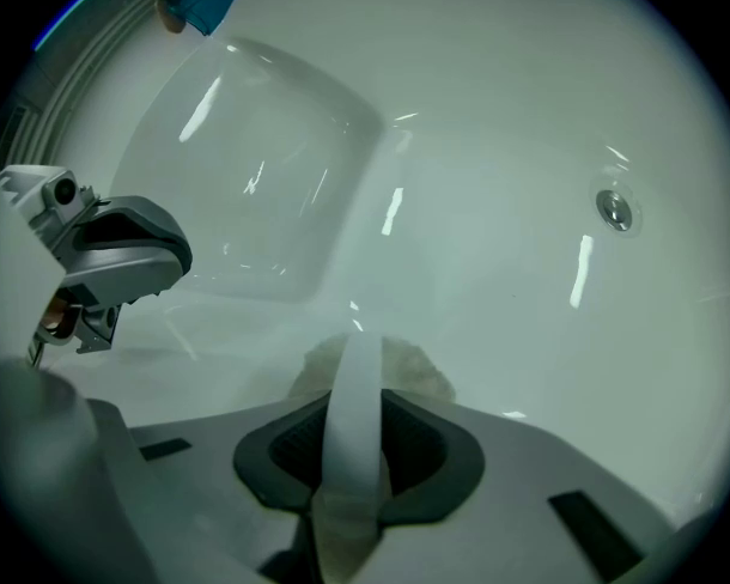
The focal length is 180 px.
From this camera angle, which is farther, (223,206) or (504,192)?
(223,206)

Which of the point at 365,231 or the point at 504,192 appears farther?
the point at 365,231

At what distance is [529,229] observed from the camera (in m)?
0.178

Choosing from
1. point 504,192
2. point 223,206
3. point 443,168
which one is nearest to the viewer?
point 504,192

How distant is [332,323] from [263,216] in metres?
0.283

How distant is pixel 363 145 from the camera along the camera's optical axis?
352mm

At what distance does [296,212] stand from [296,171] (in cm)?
9.7

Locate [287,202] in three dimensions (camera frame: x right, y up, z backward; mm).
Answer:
(-171, 200, -368)

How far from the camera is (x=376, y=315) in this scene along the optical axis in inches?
11.03

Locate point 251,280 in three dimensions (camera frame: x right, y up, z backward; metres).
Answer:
(-0.251, 0.028, -0.366)

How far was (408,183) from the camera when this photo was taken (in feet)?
0.931

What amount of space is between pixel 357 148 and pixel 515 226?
1.183 feet

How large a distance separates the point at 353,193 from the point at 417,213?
0.483 ft

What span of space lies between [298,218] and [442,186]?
11.55 inches

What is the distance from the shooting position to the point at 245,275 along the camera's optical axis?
362mm

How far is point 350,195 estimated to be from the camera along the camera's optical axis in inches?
13.56

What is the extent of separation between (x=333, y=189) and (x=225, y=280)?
1.020ft

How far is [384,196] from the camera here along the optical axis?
0.304m

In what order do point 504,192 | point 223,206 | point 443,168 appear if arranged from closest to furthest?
point 504,192, point 443,168, point 223,206

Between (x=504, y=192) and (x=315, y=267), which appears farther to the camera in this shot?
(x=315, y=267)

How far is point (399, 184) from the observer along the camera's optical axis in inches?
11.55

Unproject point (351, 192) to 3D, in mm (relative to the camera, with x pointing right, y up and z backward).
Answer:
(-28, 203, -344)

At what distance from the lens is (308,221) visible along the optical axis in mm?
373
